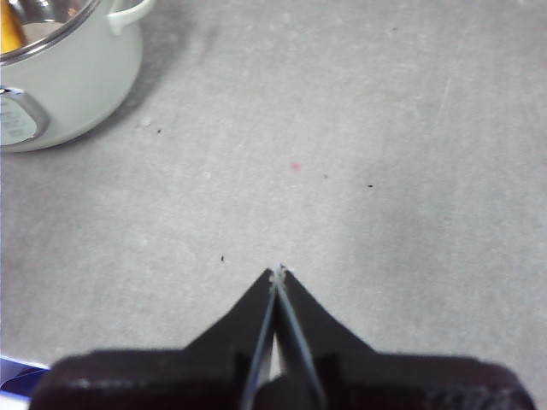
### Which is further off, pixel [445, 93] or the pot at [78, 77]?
Pixel [445, 93].

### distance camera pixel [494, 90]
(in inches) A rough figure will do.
20 inches.

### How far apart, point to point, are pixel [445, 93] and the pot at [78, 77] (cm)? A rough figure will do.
43 centimetres.

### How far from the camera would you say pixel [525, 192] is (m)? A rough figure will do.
0.46 metres.

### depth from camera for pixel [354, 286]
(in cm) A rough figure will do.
40 centimetres.

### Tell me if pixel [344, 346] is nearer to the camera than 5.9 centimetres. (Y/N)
N.

